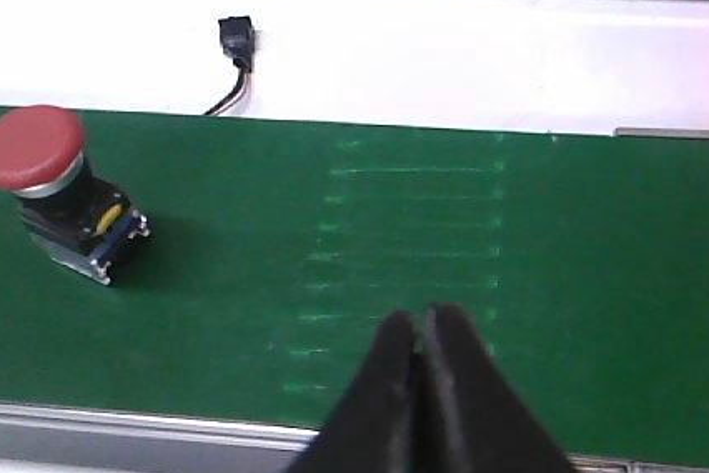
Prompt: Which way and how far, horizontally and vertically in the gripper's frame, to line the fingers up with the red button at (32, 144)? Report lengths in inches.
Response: Left 5.8 inches; down 1.4 inches.

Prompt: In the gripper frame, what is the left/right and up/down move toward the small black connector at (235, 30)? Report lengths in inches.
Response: Left 4.8 inches; down 1.6 inches.

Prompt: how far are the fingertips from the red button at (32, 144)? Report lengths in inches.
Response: Around 9.5 inches.

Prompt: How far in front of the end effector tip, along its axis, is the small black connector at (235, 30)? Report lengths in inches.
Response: Around 16.3 inches.

